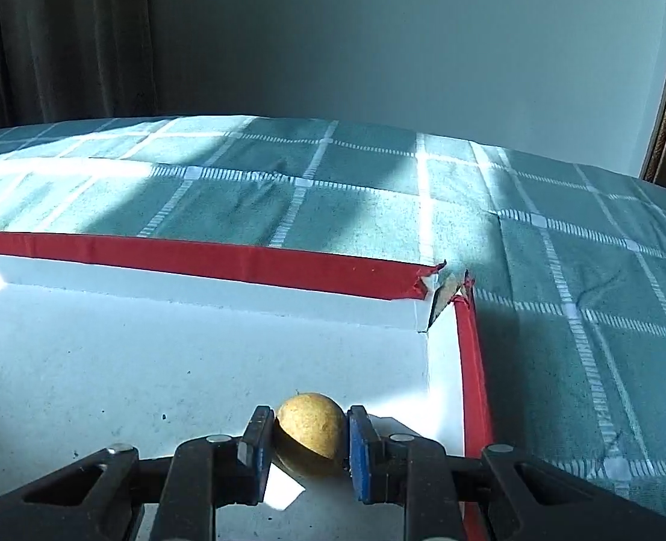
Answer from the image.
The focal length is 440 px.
How distant is the surface at (20, 520) from the surface at (548, 441) (inches)? Number only. 7.4
Tell me the distance from the camera to the surface at (20, 520). (in inches) Number only. 1.9
Estimate the camera's range to the surface at (258, 0). (in inches) Number only. 36.2
Let me know whether the surface at (253, 51) is farther from the camera than 90 inches. (yes/no) no
Which object has the greater depth, the surface at (616, 81) or the surface at (548, 441)? surface at (616, 81)
I'd like to know the distance between the surface at (616, 81) and the surface at (253, 51). (in inches) Number only. 32.1
